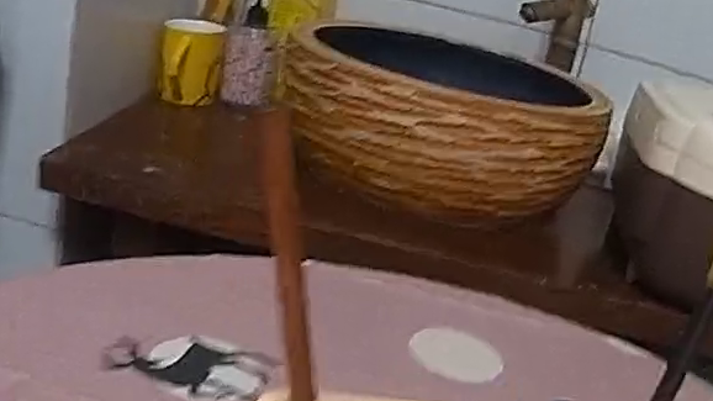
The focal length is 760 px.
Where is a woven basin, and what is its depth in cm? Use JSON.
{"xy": [439, 127], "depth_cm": 69.1}
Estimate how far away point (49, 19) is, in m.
0.789
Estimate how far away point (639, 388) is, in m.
0.525
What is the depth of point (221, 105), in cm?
103.4
